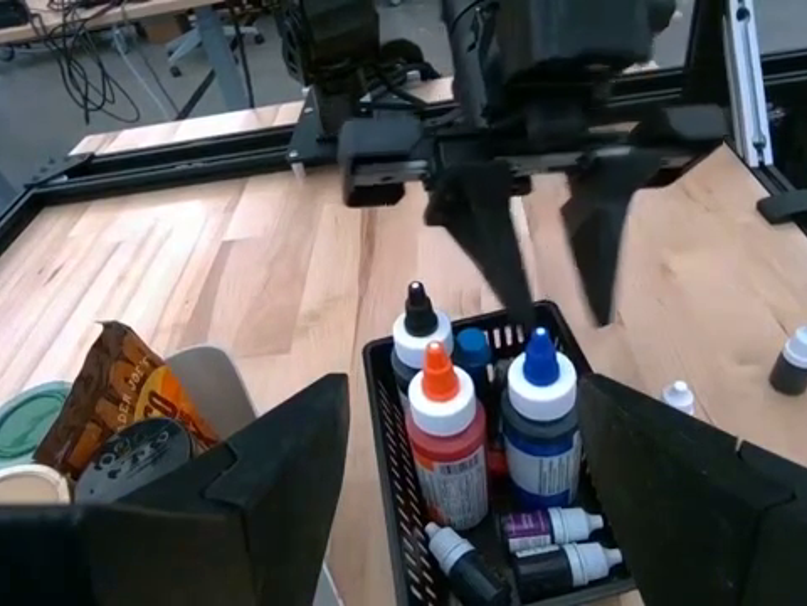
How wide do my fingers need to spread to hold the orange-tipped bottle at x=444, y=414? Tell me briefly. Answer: 32 mm
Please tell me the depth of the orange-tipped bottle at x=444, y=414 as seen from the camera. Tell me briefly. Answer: 214 mm from the camera.
